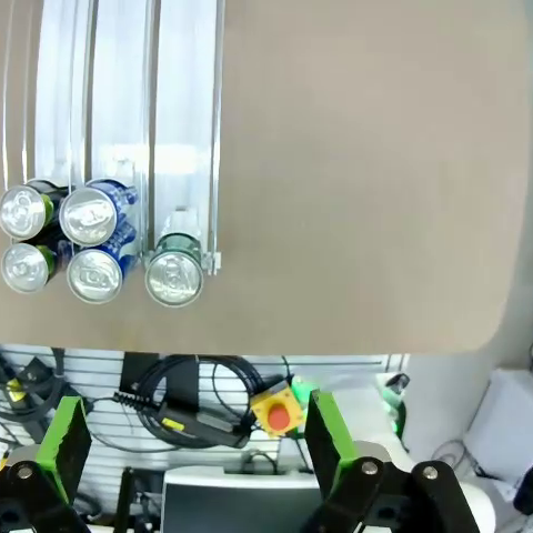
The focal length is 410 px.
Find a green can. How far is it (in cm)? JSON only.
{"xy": [174, 271], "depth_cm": 35.4}
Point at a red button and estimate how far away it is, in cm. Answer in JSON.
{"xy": [278, 416], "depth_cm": 63.2}
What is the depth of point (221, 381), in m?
0.721
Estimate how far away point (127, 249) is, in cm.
41.1
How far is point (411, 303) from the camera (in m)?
0.522
